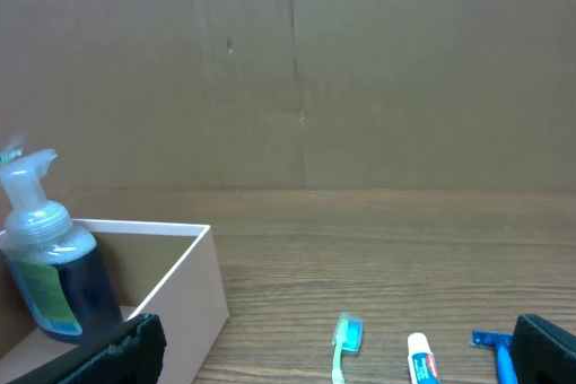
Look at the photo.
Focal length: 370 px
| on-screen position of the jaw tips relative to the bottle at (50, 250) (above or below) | below |
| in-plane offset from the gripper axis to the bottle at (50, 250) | 23.0 centimeters left, 8.7 centimeters down |
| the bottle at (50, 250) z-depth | 29.5 centimeters |
